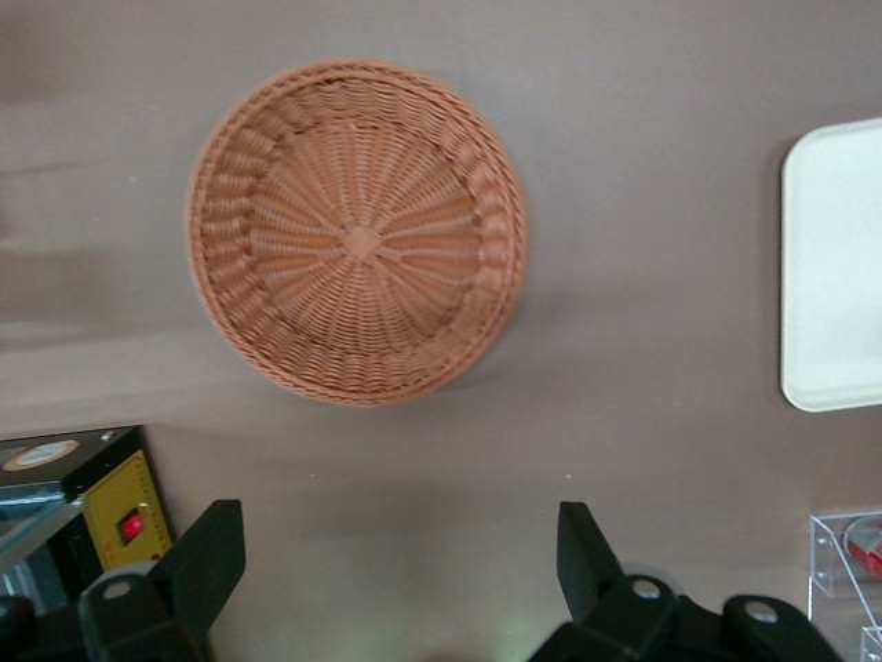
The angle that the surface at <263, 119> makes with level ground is 57 degrees.
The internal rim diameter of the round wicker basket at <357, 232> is 27.5 cm.
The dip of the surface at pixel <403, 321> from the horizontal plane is 8 degrees.
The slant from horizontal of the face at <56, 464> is 90 degrees.
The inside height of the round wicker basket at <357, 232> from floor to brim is 4.8 cm.
